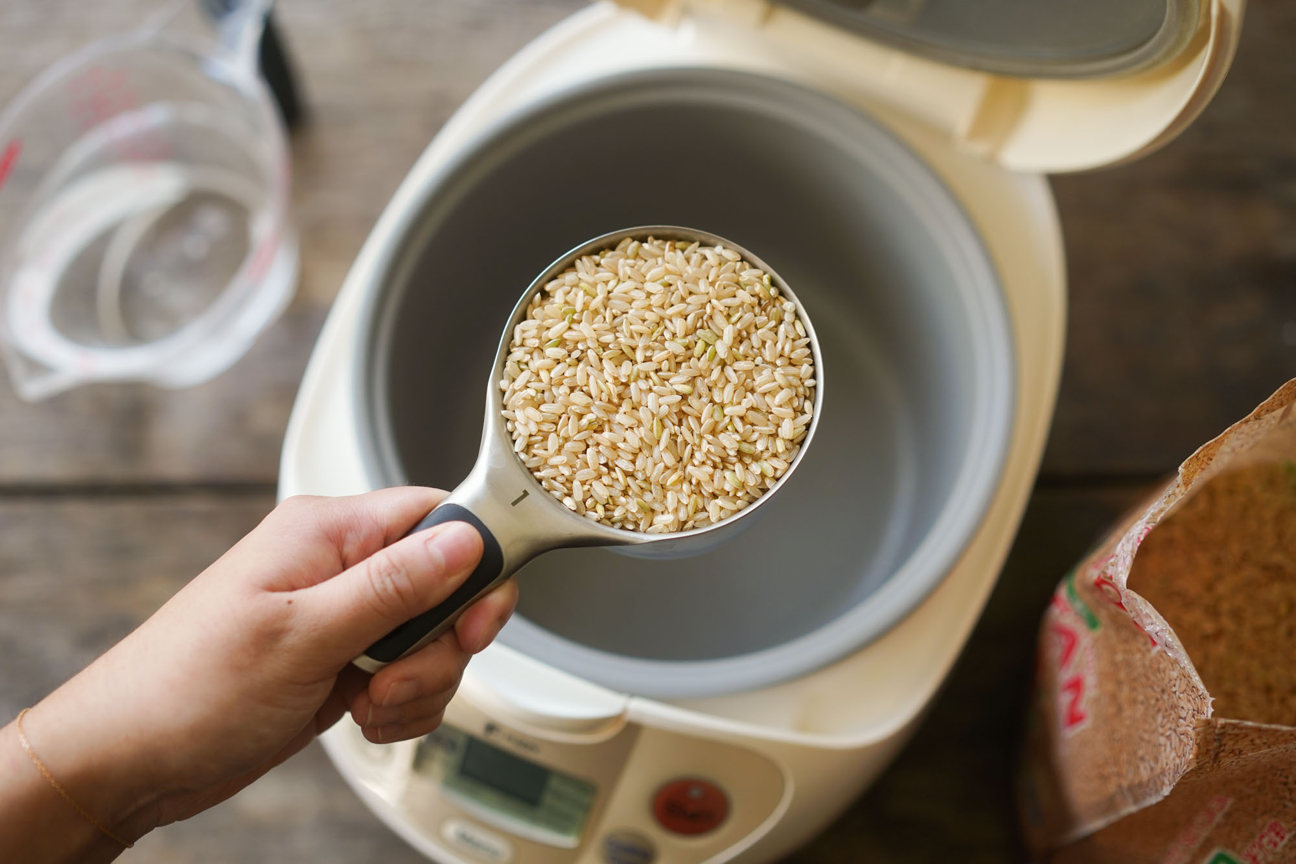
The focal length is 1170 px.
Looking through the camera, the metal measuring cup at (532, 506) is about 31 centimeters away.
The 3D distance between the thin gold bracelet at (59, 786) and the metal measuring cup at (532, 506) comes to 14 centimeters.
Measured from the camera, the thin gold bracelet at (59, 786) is 31 centimeters away.
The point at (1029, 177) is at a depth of 40 centimeters.
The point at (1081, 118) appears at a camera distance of 38 centimeters.
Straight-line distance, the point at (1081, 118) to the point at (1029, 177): 3 centimeters.
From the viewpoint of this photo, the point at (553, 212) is 41 centimeters away.
